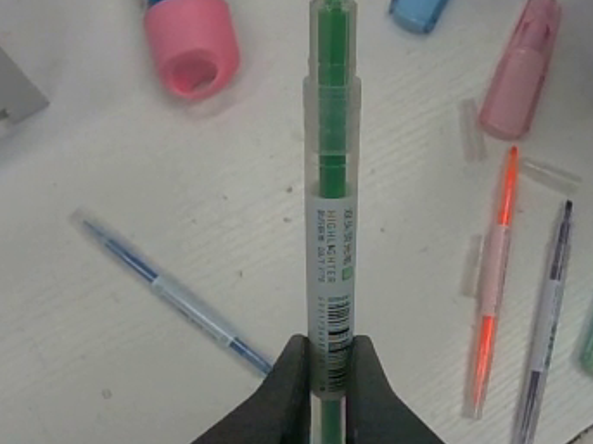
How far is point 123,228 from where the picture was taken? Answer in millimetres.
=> 347 millimetres from the camera.
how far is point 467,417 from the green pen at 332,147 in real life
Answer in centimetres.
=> About 24.9 centimetres apart.
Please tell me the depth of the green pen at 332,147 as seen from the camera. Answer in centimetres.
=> 12.0 centimetres.
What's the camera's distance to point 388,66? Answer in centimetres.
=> Estimated at 36.7 centimetres.
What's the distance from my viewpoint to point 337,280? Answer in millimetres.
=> Maybe 129 millimetres.
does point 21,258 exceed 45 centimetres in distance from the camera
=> no
